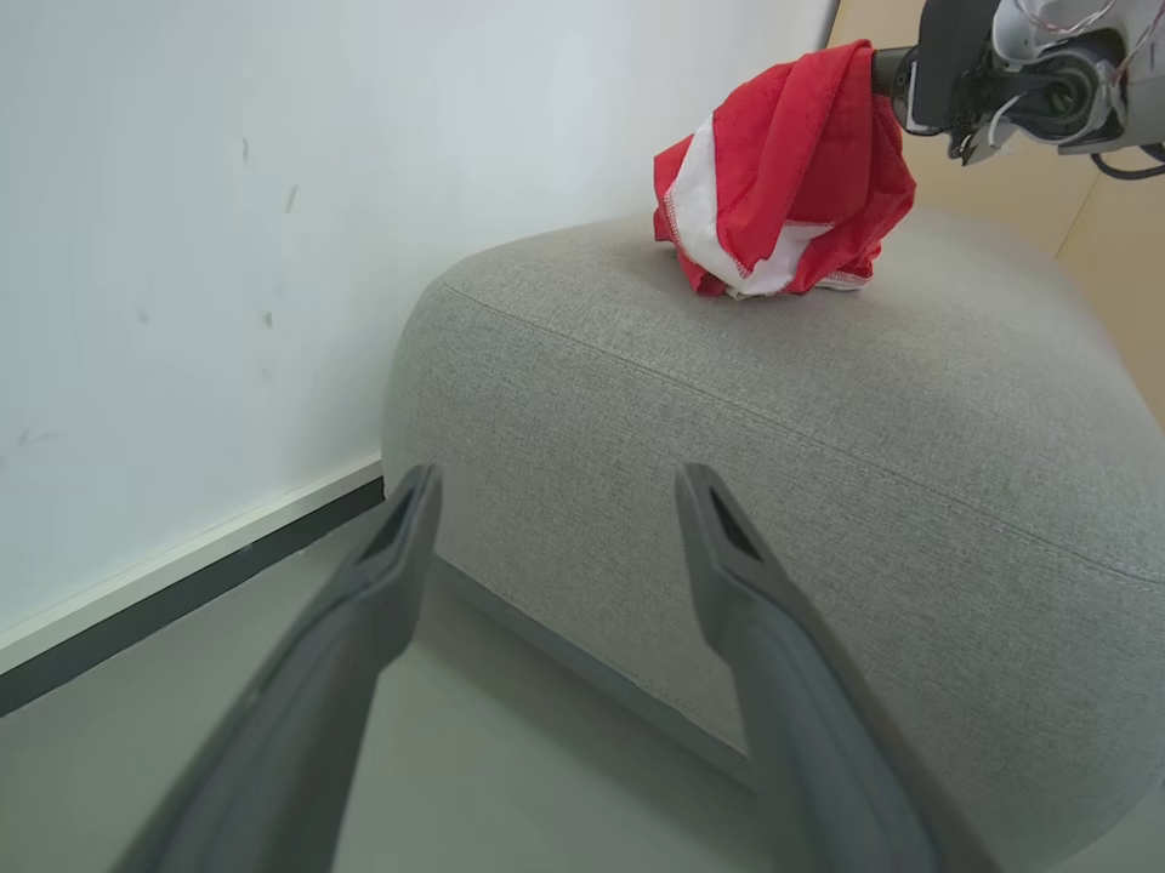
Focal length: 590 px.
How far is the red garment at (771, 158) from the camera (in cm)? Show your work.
True size ≈ 12.7 cm
Edges: (751, 80), (806, 291)
Size in the image = √((806 - 751)² + (291 - 80)²) = 218 px
Depth = focal length × true size / size in the image = 590 × 12.7 / 218 = 34.4 cm
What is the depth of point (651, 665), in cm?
39.8
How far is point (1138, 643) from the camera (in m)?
0.265
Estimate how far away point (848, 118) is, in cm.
30.6
